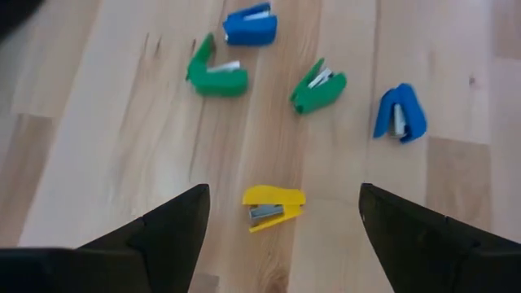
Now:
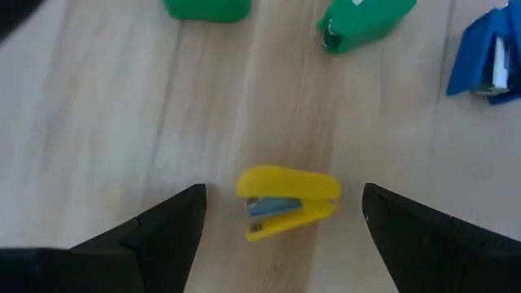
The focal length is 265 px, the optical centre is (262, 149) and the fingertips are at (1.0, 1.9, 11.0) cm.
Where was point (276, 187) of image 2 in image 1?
[266, 198]
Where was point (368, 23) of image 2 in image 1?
[318, 98]
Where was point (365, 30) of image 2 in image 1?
[316, 102]
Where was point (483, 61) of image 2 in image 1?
[388, 118]
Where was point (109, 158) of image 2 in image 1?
[158, 188]
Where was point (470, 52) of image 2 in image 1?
[382, 112]
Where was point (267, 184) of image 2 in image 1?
[260, 196]
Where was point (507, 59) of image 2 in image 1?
[403, 116]
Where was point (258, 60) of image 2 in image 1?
[253, 120]
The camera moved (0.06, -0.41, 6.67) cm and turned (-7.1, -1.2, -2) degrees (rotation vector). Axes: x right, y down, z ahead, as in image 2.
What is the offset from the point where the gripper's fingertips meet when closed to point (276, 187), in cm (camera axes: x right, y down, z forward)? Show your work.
Same point in image 1: (266, 198)
Lens distortion: small
Without the rotation = (266, 198) rotated by (7.1, 1.2, 2) degrees = (270, 165)
Parallax in y = 165 - 187 = -22 px
Pixels from centre = 165 - 149 = 16 px
Depth = (focal length * move down - pixels from centre * move ahead) / parallax = (265 * (-0.41) - 16 * 6.67) / (-22) = (-108.65 - 106.72) / (-22) = -215.37 / (-22) = 9.8 cm
Right of the camera = (x - centre x) * depth / focal length = (276 - 262) * 9.8 / 265 = 0.5 cm
Down from the camera = (y - centre y) * depth / focal length = (187 - 149) * 9.8 / 265 = 1.4 cm
Offset = (right, down, depth) - fingertips = (0.5, 1.4, 9.8) - (1.0, 1.9, 11.0) = (-0.5, -0.5, -1.2) cm
Between the fingers? yes
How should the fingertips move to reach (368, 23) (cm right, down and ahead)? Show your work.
Same point in image 1: (318, 98)
Lens distortion: small
Without the rotation = (318, 98) rotated by (7.1, 1.2, 2) degrees = (328, 65)
Parallax in y = 65 - 23 = 42 px
Pixels from centre = 65 - 149 = -84 px
Depth = (focal length * move down - pixels from centre * move ahead) / parallax = (265 * (-0.41) - (-84) * 6.67) / 42 = (-108.65 - (-560.28)) / 42 = 451.63 / 42 = 10.8 cm
Right of the camera = (x - centre x) * depth / focal length = (368 - 262) * 10.8 / 265 = 4.3 cm
Down from the camera = (y - centre y) * depth / focal length = (23 - 149) * 10.8 / 265 = -5.1 cm
Offset = (right, down, depth) - fingertips = (4.3, -5.1, 10.8) - (1.0, 1.9, 11.0) = (3.3, -7.0, -0.2) cm
Between the fingers? no
